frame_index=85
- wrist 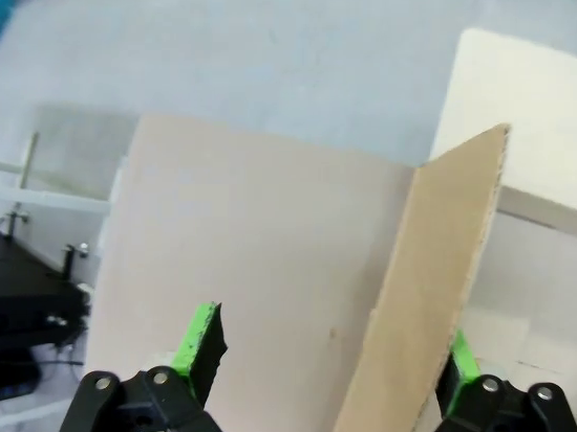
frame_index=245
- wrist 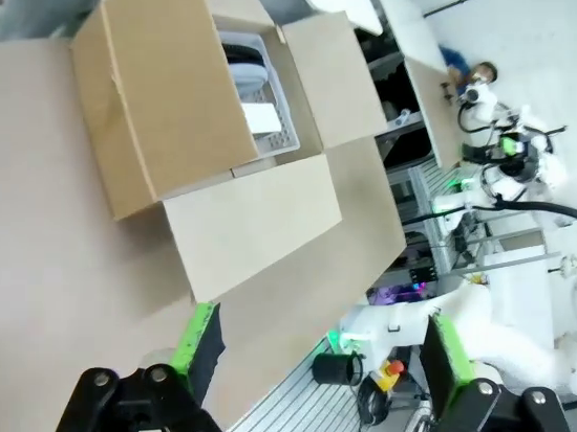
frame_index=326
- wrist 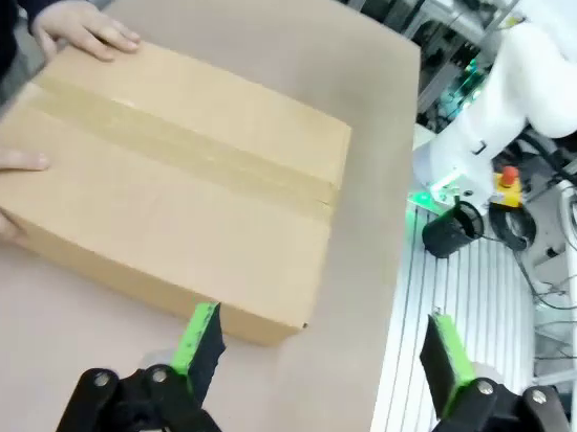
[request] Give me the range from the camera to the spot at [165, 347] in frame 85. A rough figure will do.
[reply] The depth is 16 inches.
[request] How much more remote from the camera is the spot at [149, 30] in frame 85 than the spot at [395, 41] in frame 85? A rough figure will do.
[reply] Depth difference is 17 inches.
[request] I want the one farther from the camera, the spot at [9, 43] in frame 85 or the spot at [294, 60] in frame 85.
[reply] I think the spot at [9, 43] in frame 85.
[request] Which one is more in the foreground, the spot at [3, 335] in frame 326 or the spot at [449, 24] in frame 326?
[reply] The spot at [3, 335] in frame 326, by the look of it.
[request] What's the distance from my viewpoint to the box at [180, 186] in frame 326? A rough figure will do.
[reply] Estimated at 13 inches.
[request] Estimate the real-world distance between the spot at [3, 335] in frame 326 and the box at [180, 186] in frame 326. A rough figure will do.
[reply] Around 10 inches, point to point.
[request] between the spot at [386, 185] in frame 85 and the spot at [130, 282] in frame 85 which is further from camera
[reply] The spot at [130, 282] in frame 85 is more distant.
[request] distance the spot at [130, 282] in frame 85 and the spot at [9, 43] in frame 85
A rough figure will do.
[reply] Around 112 inches, point to point.
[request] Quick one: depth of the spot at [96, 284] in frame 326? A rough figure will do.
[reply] Depth: 14 inches.
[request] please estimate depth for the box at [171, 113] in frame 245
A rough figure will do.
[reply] That's 14 inches.
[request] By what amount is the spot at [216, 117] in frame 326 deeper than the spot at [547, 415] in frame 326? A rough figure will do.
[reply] 12 inches farther.
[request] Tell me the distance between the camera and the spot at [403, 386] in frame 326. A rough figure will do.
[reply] Depth: 22 inches.
